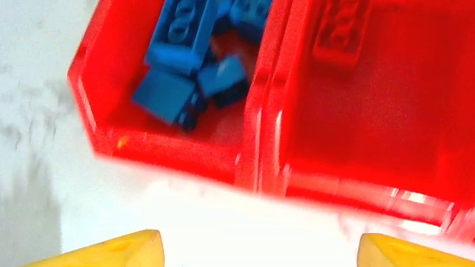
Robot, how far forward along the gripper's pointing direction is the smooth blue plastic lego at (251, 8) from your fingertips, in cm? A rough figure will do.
17

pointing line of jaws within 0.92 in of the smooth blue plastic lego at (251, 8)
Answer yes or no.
No

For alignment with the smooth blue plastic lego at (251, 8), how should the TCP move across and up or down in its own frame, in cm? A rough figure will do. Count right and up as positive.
(-1, 5)

